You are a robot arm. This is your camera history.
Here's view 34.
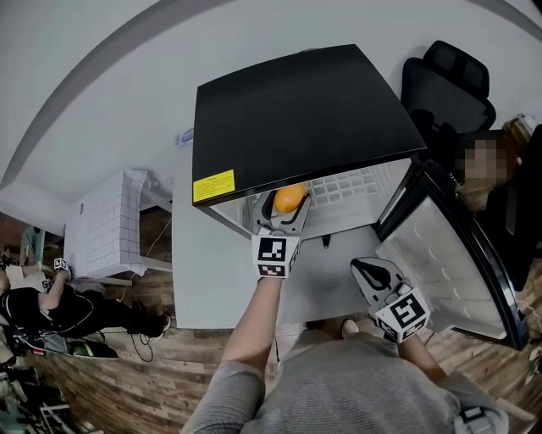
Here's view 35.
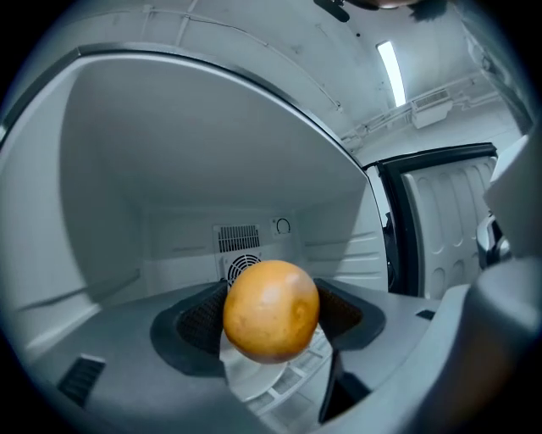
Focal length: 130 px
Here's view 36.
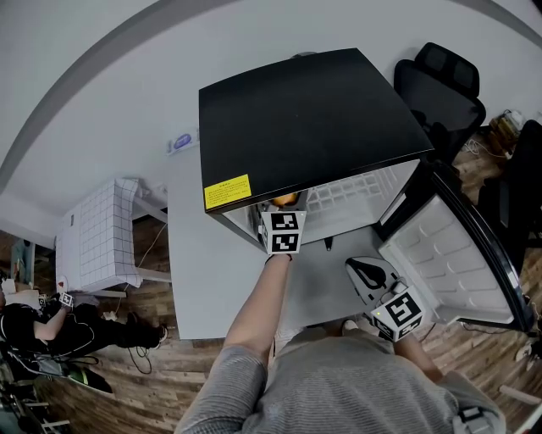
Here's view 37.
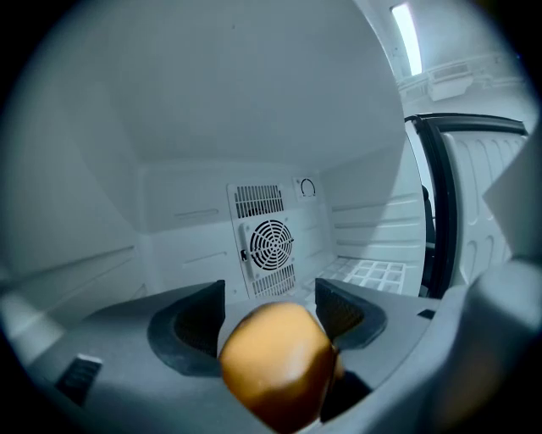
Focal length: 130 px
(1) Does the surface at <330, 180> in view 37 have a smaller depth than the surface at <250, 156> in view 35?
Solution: No.
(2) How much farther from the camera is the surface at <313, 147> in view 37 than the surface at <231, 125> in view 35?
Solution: 10.1 cm.
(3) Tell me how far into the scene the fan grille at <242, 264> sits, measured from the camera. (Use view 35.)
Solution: 23.3 cm.
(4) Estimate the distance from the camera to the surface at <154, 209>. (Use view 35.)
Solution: 16.6 cm.
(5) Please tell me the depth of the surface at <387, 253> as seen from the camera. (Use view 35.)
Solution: 19.9 cm.
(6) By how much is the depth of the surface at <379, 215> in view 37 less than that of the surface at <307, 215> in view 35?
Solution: 12.5 cm.
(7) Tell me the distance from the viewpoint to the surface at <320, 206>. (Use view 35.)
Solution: 30.4 cm.
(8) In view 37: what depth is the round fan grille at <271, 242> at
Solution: 20.2 cm.
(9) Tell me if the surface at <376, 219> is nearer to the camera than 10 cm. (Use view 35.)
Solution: No.
